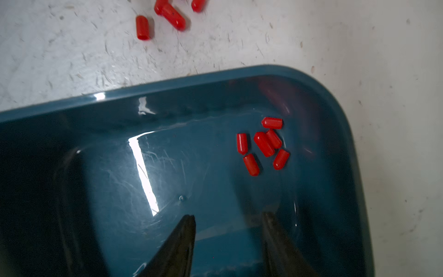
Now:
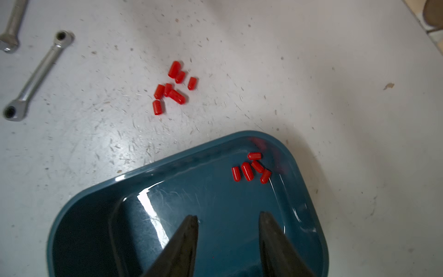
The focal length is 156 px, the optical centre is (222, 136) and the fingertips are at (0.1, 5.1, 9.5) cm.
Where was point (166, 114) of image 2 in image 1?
[155, 42]
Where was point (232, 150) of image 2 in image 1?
[243, 108]
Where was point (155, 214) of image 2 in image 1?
[123, 178]
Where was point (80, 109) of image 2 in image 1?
[29, 11]
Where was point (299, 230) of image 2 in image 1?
[316, 236]
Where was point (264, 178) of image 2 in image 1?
[279, 162]
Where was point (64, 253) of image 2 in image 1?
out of view
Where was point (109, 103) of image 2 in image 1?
[74, 9]
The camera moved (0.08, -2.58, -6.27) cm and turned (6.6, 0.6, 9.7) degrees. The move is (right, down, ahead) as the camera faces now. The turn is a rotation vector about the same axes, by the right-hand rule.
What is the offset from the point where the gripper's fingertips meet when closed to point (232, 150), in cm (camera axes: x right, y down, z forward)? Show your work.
In image 1: (243, 108)
Lens distortion: small, but non-square pixels can throw off triangulation
Depth by eye ≈ 21.3 cm
Right of the camera ≈ 1.4 cm
Down from the camera ≈ 1.7 cm
Offset = (right, down, depth) − fingertips = (1.4, 1.7, 21.3) − (0.1, 5.1, 9.5) = (1.3, -3.4, 11.8) cm
Between the fingers? no
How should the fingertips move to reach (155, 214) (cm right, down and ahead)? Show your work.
In image 1: (123, 178)
Lens distortion: small
With the camera's turn undone = (123, 178) rotated by (-6.6, -0.6, -9.7) degrees = (127, 216)
Parallax in x = 127 − 155 = -28 px
Pixels from centre = 127 − 222 = -95 px
Depth = (focal length × move right − pixels from centre × move ahead) ÷ parallax = (156 × 0.08 − (-95) × (-6.27)) ÷ (-28) = (12.48 − 595.65) ÷ (-28) = -583.17 ÷ (-28) = 20.8 cm
Right of the camera ≈ -9.0 cm
Down from the camera ≈ 9.8 cm
Offset = (right, down, depth) − fingertips = (-9.0, 9.8, 20.8) − (0.1, 5.1, 9.5) = (-9.1, 4.7, 11.3) cm
Between the fingers? no
